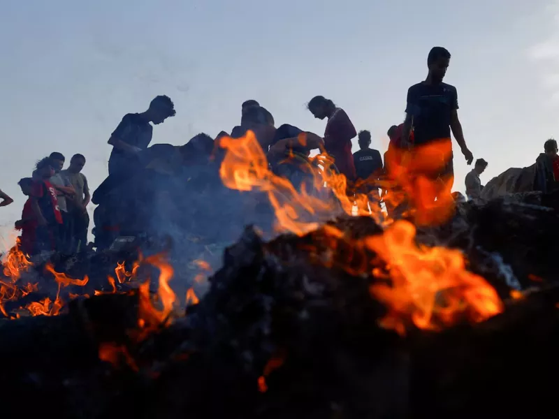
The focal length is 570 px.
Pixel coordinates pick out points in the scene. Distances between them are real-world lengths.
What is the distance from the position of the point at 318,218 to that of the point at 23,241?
720 cm

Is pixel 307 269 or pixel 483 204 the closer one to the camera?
pixel 307 269

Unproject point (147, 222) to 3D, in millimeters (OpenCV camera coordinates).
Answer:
(-2019, 199, 8916)

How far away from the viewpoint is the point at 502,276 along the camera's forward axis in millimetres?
3747

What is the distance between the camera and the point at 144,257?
316 inches

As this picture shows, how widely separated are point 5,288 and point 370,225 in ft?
23.6

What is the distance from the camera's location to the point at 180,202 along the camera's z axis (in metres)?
8.61

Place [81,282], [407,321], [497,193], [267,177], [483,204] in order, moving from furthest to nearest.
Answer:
[497,193]
[81,282]
[267,177]
[483,204]
[407,321]

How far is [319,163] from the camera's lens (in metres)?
7.77

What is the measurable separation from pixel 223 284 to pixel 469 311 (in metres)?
1.53

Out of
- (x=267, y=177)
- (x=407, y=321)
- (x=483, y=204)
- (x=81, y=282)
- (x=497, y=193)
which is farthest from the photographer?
(x=497, y=193)

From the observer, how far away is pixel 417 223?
4.67 meters

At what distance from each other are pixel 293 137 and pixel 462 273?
198 inches

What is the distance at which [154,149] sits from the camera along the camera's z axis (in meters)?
8.85

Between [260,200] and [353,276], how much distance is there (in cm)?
459

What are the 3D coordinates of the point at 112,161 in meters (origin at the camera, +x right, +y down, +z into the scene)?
(-2.50, -0.72, 8.76)

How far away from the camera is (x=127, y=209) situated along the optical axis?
29.2 feet

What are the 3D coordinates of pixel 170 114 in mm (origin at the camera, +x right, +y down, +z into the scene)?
(-1691, -1490, 9030)

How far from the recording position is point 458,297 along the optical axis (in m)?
2.99

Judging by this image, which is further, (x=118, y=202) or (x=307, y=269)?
(x=118, y=202)

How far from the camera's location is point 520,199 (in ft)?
17.7

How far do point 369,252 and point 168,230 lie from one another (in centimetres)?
553
